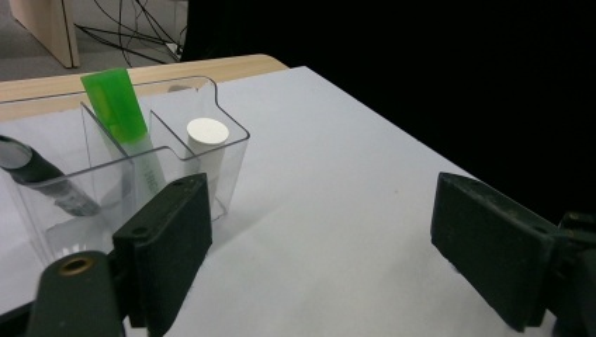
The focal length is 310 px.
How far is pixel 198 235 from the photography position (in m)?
0.089

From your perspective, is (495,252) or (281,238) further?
(281,238)

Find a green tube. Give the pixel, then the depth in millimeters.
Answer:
(114, 106), 171 millimeters

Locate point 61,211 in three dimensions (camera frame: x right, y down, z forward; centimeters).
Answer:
(-10.8, 1.9, 13.7)

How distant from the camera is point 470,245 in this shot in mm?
83

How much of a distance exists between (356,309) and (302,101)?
318mm

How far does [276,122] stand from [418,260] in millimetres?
236

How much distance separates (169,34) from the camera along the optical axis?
192.1 centimetres

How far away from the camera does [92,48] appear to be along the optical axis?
1.635 meters

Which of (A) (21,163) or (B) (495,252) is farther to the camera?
(A) (21,163)

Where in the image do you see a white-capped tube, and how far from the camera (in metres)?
[207,132], 0.205 metres

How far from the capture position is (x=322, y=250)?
0.272 metres

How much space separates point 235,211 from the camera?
0.899 feet

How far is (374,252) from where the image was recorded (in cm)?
29.0

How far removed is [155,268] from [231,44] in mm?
1463

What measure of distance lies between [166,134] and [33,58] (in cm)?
178.2

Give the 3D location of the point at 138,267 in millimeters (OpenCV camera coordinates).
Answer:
(-33, 21, 63)

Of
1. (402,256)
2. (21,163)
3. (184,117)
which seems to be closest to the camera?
(21,163)

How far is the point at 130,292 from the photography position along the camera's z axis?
6.5 centimetres
